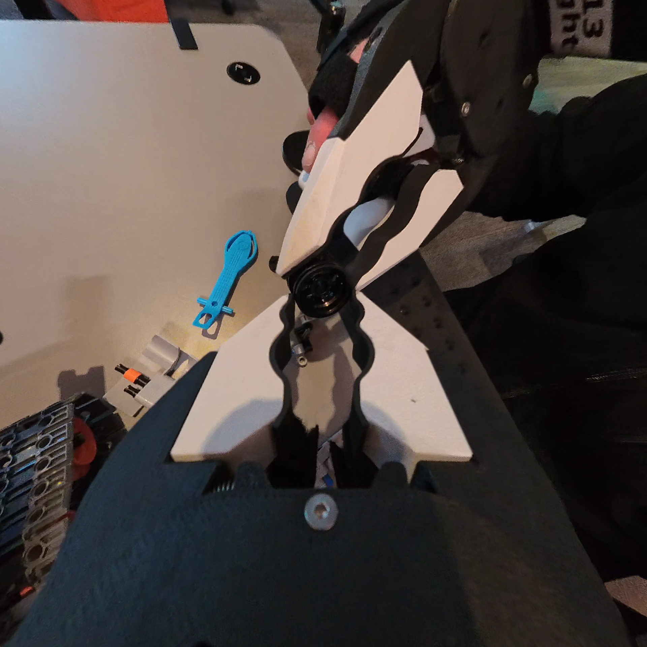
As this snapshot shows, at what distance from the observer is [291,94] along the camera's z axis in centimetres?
30.6

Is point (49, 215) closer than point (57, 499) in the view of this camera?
No

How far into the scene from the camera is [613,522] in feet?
0.732

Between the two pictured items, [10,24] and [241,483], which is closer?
[241,483]

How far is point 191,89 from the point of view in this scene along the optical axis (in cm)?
27.5

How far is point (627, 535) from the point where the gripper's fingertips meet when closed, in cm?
31.6

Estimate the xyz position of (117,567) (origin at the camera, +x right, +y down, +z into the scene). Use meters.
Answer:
(-0.032, 0.038, 0.043)

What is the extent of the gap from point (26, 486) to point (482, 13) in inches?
10.86

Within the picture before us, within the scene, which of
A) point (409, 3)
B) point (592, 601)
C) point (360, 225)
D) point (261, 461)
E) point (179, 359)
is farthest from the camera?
point (179, 359)

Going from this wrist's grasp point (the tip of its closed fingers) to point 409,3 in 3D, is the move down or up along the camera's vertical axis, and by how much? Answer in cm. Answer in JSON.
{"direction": "up", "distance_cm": 10.2}

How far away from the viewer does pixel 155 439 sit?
0.065 meters

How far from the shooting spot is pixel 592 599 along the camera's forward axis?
1.67 inches

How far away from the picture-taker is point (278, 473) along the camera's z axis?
0.195 m

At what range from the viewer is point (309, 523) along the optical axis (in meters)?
0.049

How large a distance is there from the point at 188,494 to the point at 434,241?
1.439m

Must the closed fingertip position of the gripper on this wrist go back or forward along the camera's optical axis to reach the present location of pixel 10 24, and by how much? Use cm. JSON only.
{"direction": "forward", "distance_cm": 9.6}

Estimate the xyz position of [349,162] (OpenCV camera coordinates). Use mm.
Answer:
(11, -69, 116)

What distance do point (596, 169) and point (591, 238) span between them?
0.270ft

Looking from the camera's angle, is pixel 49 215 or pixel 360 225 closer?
pixel 360 225

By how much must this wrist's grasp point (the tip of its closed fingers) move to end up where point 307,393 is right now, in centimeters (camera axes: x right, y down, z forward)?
(-1.3, 7.2, 6.5)

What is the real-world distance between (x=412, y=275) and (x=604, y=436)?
0.197 m

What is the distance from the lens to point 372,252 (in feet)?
0.497

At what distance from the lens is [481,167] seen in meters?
0.151

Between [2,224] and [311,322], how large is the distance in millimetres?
239

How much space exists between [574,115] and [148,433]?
0.464m

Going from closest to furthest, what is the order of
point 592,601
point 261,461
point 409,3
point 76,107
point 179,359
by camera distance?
point 592,601 < point 261,461 < point 409,3 < point 179,359 < point 76,107

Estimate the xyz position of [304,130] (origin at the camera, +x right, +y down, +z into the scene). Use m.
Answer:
(-0.020, -0.206, 0.290)
